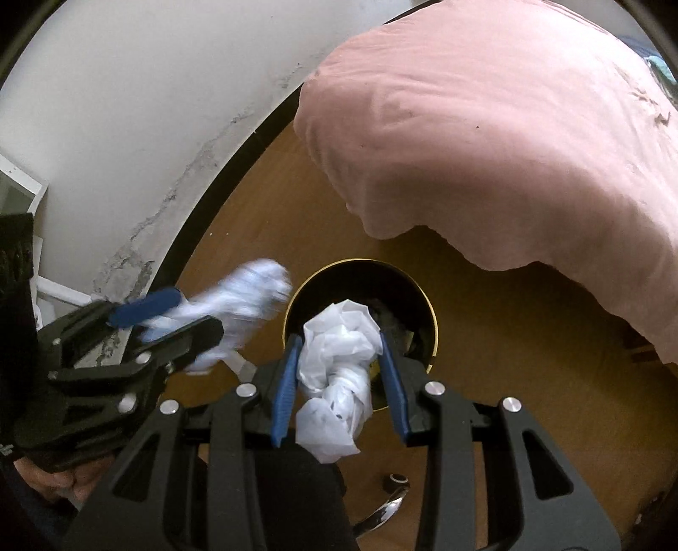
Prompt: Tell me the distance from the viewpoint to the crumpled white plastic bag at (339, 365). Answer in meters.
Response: 0.097 m

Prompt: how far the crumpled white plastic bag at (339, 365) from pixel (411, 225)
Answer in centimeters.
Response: 36.6 cm

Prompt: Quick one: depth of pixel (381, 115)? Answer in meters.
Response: 0.283 m

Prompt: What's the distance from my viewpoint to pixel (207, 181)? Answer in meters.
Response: 0.812 m

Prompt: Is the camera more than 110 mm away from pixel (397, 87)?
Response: yes

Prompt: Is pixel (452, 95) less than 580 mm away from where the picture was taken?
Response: yes

